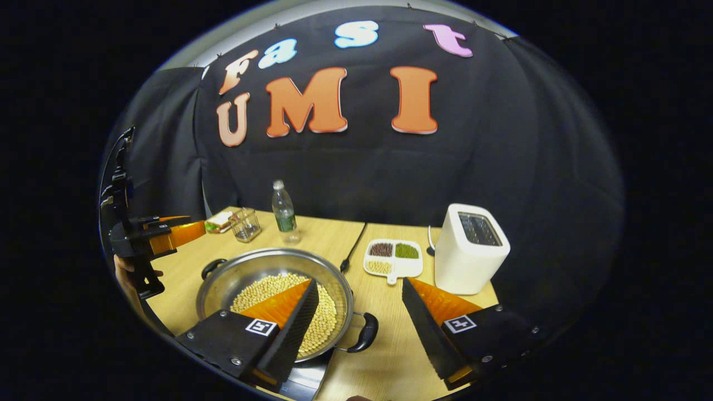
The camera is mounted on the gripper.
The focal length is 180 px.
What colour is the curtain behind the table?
Black
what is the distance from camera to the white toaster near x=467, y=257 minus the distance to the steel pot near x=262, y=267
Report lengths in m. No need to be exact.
-0.07
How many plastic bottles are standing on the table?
There is one bottle on the table.
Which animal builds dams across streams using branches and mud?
The beaver
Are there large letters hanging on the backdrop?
Yes, there are.
